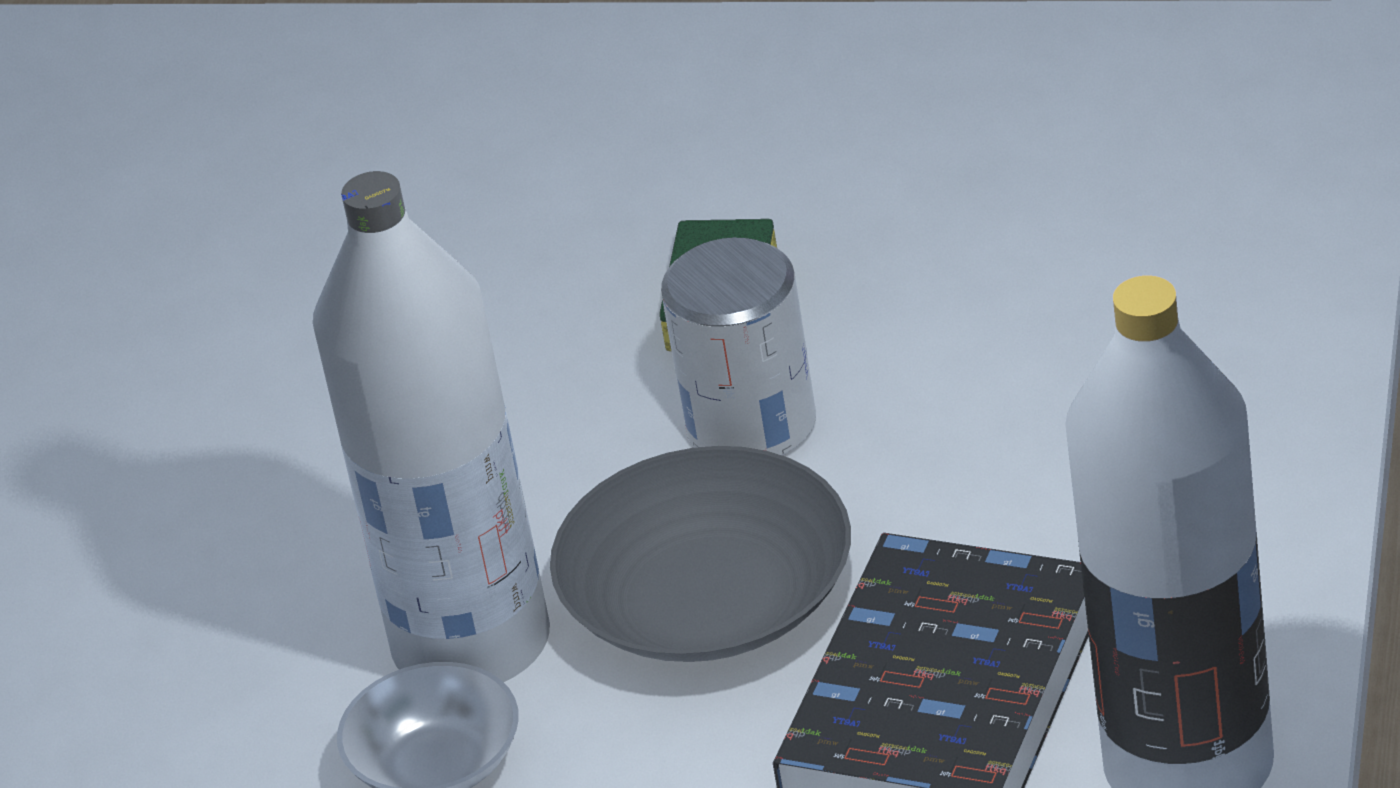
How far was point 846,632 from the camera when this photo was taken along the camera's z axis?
2.61m

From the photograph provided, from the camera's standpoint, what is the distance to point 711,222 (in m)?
2.89

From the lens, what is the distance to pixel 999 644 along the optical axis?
8.499 ft

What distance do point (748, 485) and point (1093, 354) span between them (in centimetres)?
22.3

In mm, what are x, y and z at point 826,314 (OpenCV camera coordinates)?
(73, -46, 2858)

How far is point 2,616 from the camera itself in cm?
275.4

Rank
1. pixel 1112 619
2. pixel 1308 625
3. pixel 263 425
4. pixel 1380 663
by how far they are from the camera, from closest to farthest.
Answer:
1. pixel 1112 619
2. pixel 1308 625
3. pixel 263 425
4. pixel 1380 663

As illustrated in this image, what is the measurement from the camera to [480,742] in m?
2.62

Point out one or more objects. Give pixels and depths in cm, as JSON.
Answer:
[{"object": "bottle", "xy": [1169, 556], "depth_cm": 240.1}, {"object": "bowl", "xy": [701, 552], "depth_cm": 271.3}]

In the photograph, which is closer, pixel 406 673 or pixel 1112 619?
pixel 1112 619

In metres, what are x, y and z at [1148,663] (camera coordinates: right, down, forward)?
(0.222, 0.133, 2.451)

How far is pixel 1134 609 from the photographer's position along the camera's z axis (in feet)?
7.97

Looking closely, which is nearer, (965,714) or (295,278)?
(965,714)

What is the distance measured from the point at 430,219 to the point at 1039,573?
52.6 centimetres

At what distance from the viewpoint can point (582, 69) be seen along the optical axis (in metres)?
3.07

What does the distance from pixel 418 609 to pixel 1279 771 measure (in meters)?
0.46

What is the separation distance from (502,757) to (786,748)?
0.15 meters

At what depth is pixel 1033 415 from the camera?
9.083 ft
